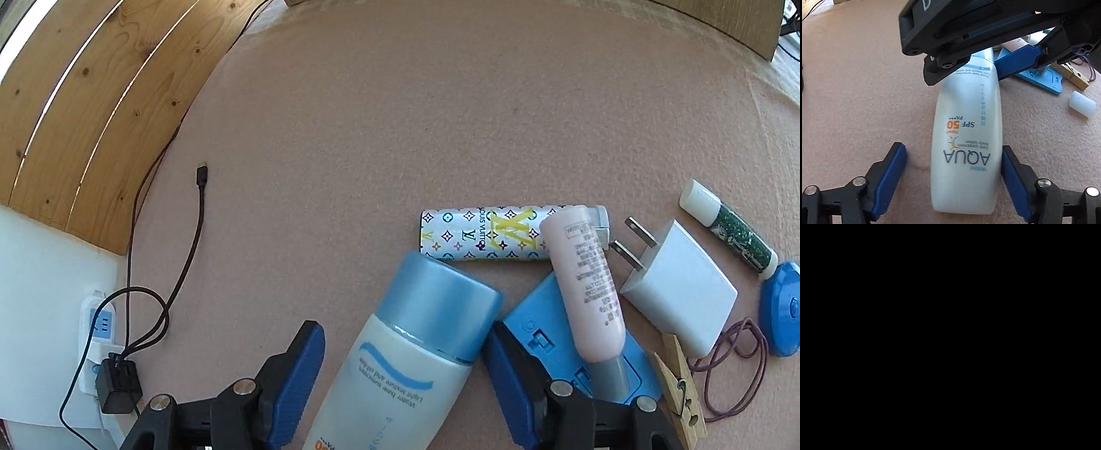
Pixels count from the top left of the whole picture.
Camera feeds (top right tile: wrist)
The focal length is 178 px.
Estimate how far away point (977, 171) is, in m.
0.093
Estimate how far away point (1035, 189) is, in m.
0.070
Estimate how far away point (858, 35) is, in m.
0.217
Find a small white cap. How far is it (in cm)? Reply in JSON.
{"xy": [1082, 103], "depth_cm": 14.1}
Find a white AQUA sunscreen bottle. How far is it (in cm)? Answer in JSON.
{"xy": [965, 143], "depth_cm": 10.2}
